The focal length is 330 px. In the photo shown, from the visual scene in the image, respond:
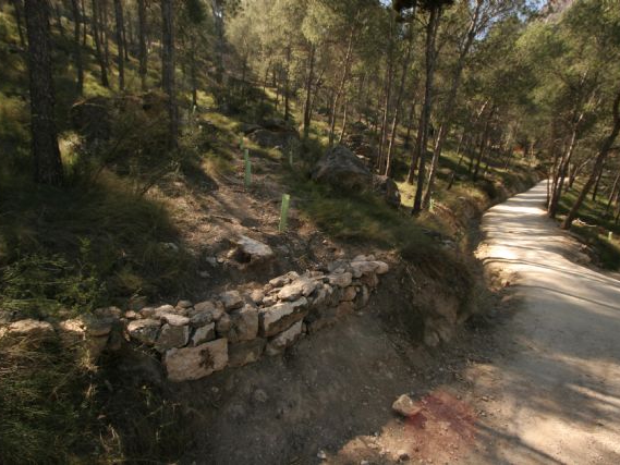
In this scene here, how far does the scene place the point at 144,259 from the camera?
466 centimetres

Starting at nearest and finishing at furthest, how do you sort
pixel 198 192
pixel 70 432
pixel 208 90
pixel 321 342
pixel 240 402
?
pixel 70 432 → pixel 240 402 → pixel 321 342 → pixel 198 192 → pixel 208 90

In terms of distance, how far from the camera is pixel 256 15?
3535 cm

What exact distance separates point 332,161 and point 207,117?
33.8 ft

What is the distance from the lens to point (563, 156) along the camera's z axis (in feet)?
72.4

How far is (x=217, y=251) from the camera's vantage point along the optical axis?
18.3 feet

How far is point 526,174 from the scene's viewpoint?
4147cm

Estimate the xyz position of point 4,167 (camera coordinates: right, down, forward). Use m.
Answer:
(-4.92, -1.06, 5.38)

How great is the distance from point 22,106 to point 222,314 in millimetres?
9004

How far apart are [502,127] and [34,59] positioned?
1937 inches

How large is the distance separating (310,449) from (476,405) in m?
2.63

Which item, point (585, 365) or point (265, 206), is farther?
point (265, 206)

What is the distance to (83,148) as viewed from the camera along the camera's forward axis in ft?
24.2

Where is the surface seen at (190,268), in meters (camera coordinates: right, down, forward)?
(-1.81, 0.54, 4.98)

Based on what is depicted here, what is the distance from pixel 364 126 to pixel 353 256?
33.9 meters

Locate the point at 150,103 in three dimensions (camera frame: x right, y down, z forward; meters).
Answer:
(-4.93, -3.99, 10.24)

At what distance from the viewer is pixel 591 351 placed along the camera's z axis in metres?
6.04

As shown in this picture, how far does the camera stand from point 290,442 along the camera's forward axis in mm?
3709

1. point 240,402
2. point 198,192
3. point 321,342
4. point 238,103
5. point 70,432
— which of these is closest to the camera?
point 70,432

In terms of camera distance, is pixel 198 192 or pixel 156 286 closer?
pixel 156 286

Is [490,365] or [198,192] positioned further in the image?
[198,192]

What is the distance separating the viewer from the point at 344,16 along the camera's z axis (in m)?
19.0

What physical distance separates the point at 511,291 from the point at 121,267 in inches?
371
